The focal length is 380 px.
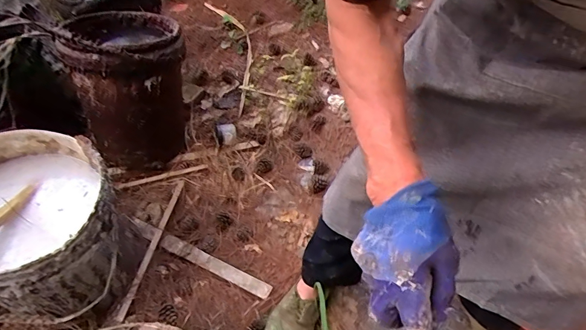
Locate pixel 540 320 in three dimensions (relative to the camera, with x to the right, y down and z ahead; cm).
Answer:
(38.7, 24.2, 59.3)

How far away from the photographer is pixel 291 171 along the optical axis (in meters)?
1.250

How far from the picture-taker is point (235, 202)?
44.88 inches

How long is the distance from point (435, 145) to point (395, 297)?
30.0cm

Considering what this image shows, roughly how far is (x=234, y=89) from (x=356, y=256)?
4.133 ft

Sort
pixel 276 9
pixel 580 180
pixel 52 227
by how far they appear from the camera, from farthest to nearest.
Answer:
pixel 276 9 → pixel 52 227 → pixel 580 180

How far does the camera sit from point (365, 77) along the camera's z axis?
400mm

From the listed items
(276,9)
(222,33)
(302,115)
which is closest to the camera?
(302,115)

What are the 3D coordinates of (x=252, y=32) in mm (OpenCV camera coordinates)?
(-198, -653, 1873)

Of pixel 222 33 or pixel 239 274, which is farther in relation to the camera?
pixel 222 33

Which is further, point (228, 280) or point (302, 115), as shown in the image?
point (302, 115)

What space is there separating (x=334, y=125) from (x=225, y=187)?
50.2 centimetres

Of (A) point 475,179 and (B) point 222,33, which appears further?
(B) point 222,33

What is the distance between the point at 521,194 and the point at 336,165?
2.546ft

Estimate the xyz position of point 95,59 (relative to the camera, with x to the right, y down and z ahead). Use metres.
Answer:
(-0.489, -0.261, 0.941)

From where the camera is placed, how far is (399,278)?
0.328 meters

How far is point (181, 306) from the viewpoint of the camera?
0.924m

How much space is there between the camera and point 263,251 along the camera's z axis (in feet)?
3.436

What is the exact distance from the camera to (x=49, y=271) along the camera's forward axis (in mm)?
640

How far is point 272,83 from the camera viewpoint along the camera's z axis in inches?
63.14

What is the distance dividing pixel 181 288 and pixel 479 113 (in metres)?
0.787

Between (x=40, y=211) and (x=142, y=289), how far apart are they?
0.337 meters

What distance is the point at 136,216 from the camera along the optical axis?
110.7cm
